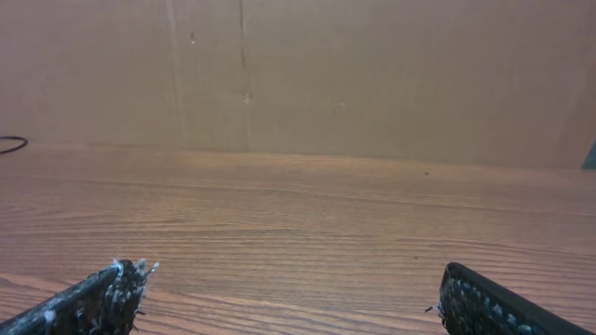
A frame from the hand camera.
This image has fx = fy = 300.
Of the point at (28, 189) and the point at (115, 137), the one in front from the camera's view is the point at (28, 189).
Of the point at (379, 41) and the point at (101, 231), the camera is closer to the point at (101, 231).
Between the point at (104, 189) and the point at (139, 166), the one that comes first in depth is the point at (104, 189).
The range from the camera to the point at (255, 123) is 62.6 cm.
